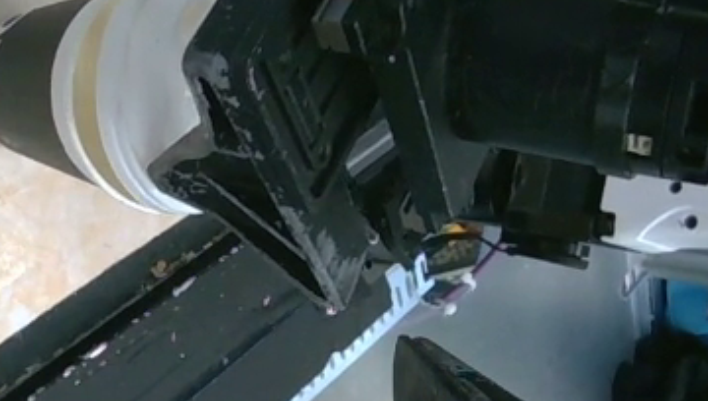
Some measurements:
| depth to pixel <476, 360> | 71 cm. |
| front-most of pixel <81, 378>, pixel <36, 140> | Pixel <36, 140>. |
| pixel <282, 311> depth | 53 cm. |
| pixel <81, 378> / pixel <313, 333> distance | 17 cm. |
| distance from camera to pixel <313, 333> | 55 cm. |
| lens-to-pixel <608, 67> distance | 18 cm. |
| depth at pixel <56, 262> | 40 cm. |
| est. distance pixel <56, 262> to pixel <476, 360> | 40 cm. |
